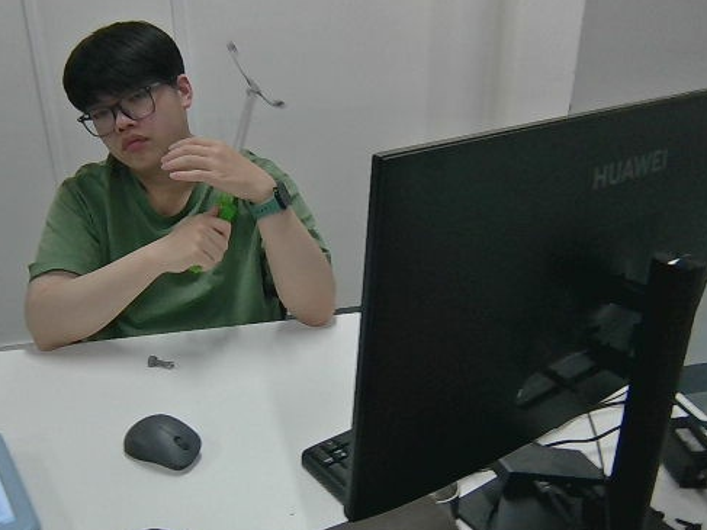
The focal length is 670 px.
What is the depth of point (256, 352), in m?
1.08
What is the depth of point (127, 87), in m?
1.05
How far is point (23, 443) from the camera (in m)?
0.88
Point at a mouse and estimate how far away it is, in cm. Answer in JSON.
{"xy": [160, 439], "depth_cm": 84.1}
